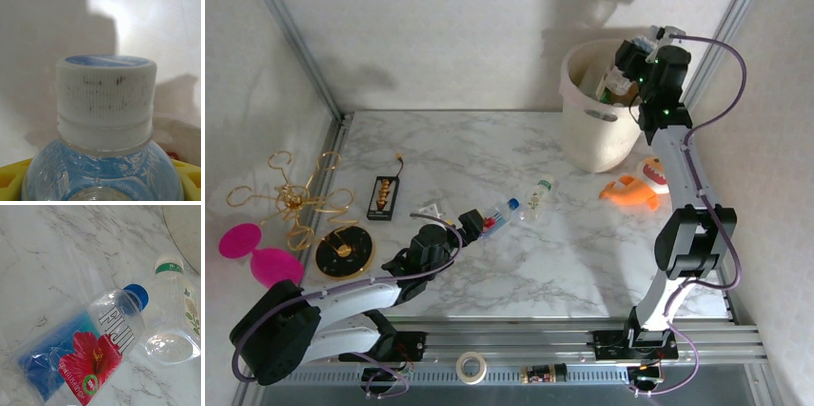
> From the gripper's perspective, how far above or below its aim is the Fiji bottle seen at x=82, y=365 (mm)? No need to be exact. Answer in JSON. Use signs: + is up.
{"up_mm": -60}
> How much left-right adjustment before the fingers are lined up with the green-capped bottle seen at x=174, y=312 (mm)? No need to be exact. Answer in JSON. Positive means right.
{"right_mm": 80}
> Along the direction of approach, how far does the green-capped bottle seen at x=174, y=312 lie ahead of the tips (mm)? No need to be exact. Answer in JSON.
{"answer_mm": 131}
